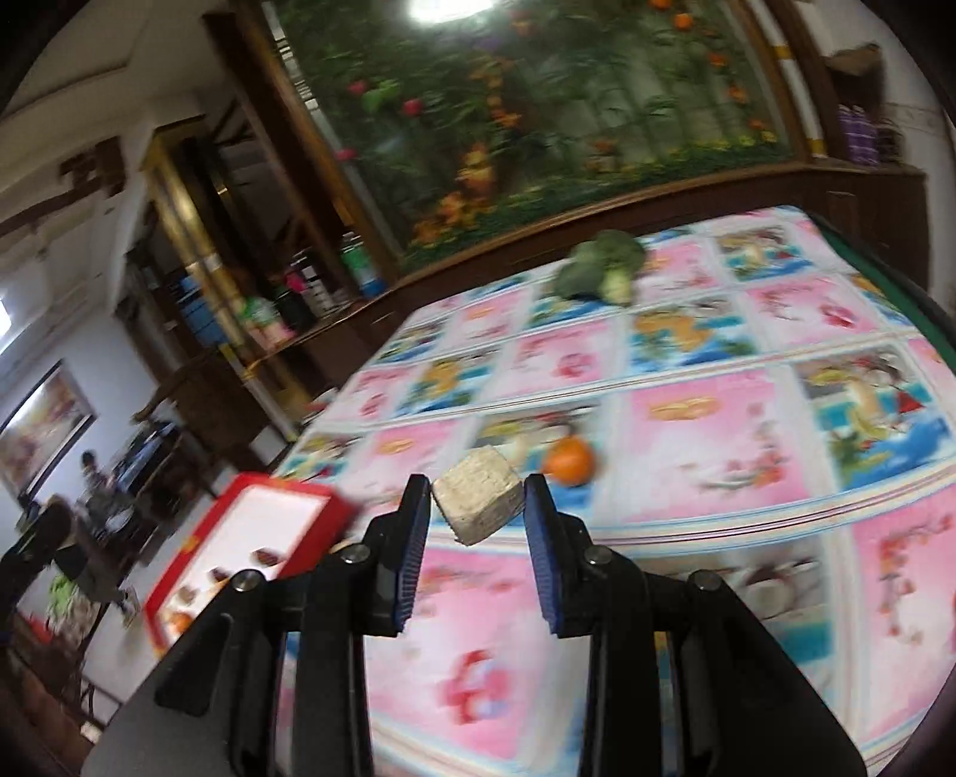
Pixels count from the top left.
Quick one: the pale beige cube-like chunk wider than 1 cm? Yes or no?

yes

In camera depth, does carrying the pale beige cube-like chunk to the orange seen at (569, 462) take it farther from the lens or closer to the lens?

farther

